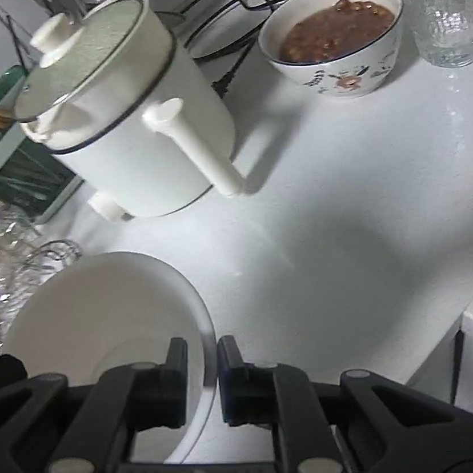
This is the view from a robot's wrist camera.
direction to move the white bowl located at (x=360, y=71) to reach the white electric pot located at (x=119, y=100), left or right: left
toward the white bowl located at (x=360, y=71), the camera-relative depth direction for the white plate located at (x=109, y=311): farther
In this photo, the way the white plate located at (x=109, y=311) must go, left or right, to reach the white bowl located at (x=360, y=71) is right.
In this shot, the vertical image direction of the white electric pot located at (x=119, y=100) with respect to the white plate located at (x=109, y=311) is up.
